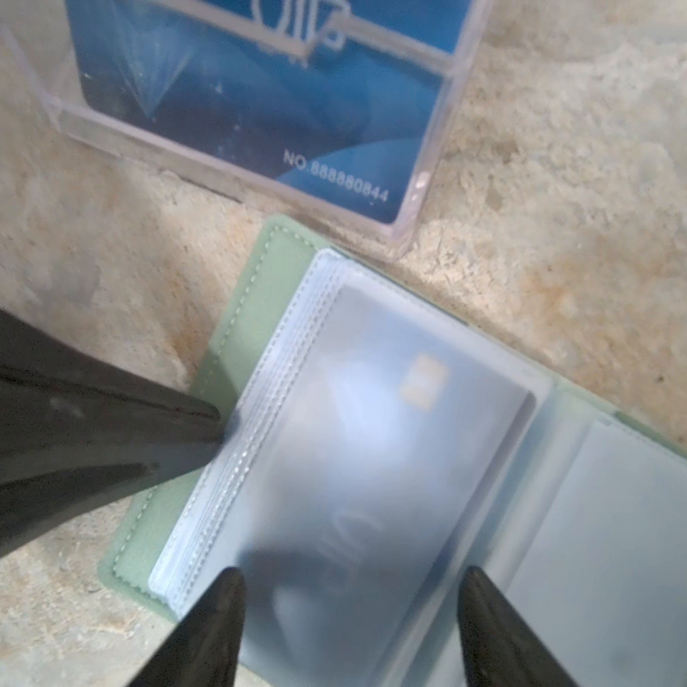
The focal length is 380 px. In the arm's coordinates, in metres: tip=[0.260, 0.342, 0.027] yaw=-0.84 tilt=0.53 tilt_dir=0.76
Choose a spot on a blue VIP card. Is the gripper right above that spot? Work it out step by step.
Blue VIP card: pixel (323, 122)
Going straight down, the gripper lands at: (339, 589)
Error right in the image ≈ -0.003 m
Error up in the image ≈ 0.100 m
Image right, in the arm's axes = (cos(yaw), sin(yaw)) = (cos(-0.84), sin(-0.84)) = (0.667, -0.745)
Image up, in the arm's axes = (-sin(yaw), cos(yaw)) = (0.745, 0.667)
Move = error right × image right + error up × image up = -0.003 × (0.667, -0.745) + 0.100 × (0.745, 0.667) = (0.072, 0.069) m
New position = tip + move = (0.260, 0.342) + (0.072, 0.069) = (0.332, 0.411) m
Distance to move = √(0.072² + 0.069²) = 0.100 m
Lined up (within 0.02 m)? 0.100 ≥ 0.02, so no
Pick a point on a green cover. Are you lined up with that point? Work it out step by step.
Green cover: pixel (289, 244)
Going straight down, the gripper lands at: (339, 589)
Error right in the image ≈ -0.013 m
Error up in the image ≈ 0.081 m
Image right, in the arm's axes = (cos(yaw), sin(yaw)) = (cos(-0.84), sin(-0.84)) = (0.667, -0.745)
Image up, in the arm's axes = (-sin(yaw), cos(yaw)) = (0.745, 0.667)
Move = error right × image right + error up × image up = -0.013 × (0.667, -0.745) + 0.081 × (0.745, 0.667) = (0.052, 0.064) m
New position = tip + move = (0.260, 0.342) + (0.052, 0.064) = (0.312, 0.406) m
Distance to move = √(0.052² + 0.064²) = 0.082 m
Lined up (within 0.02 m)? 0.082 ≥ 0.02, so no
